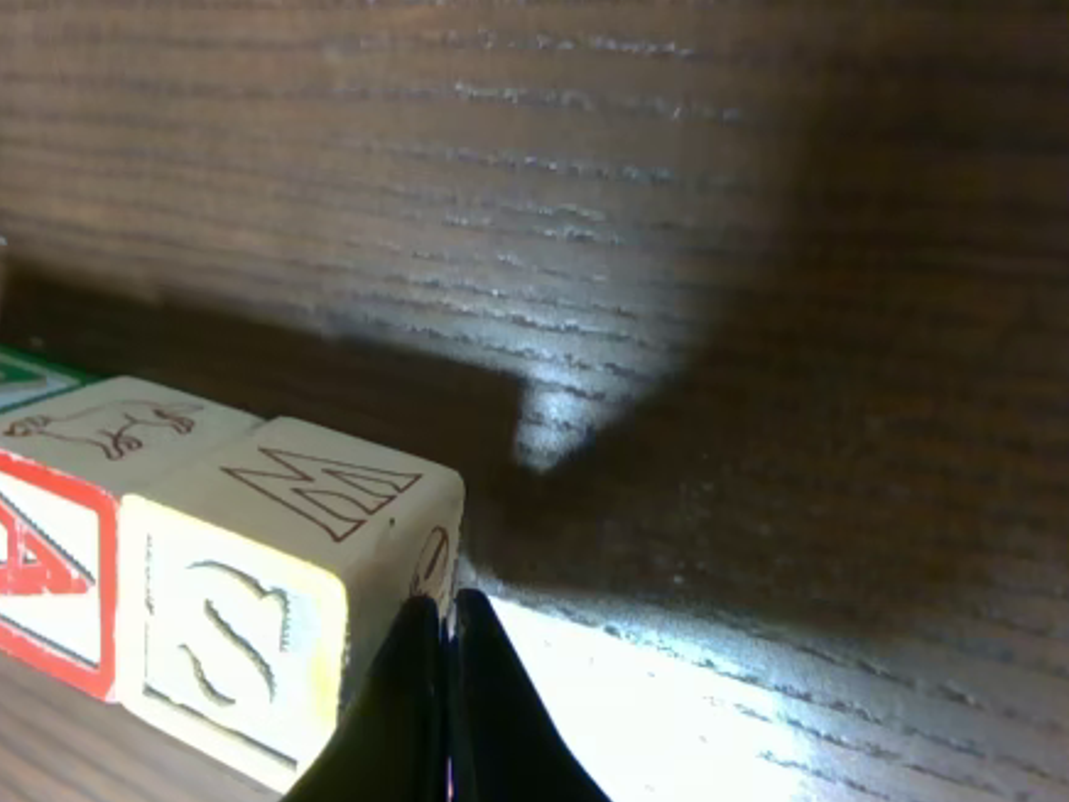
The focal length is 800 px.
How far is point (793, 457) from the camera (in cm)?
8.6
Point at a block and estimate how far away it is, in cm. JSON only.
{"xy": [295, 533], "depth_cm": 8.5}
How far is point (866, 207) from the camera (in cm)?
7.8
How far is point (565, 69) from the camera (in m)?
0.09
